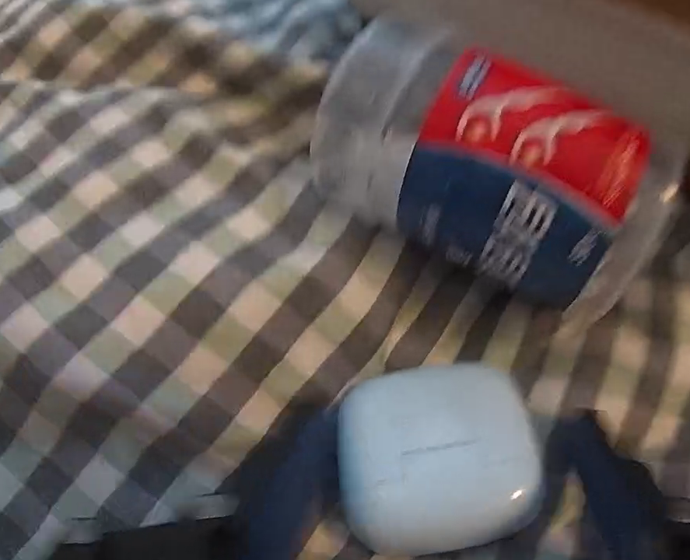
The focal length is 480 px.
How far is point (644, 393) from where the picture was taken? Tell me briefly.

The range from the camera to point (644, 393) is 107 mm.

I'm trying to tell which is farther from the camera, point (681, 558) or point (422, 68). Tell me briefly.

Between point (681, 558) and point (422, 68), the one lying at greater depth is point (422, 68).

Find the distance between point (301, 498) and point (620, 28). Tell me briefly.

From point (301, 498) to point (620, 28) it is 134 mm.

Compute the norm of the vector from point (644, 393) to point (407, 436). Tell me briefly.

Straight-line distance, point (644, 393) to point (407, 436): 66 mm.

Estimate the camera's range to point (620, 28). Tell me briefly.

The estimated depth of point (620, 28) from the camera is 96 mm.

I want the one farther from the camera, point (407, 436) or point (168, 7). Tell me briefly.

Ranking point (407, 436) and point (168, 7) by depth, the farther comes out as point (168, 7).

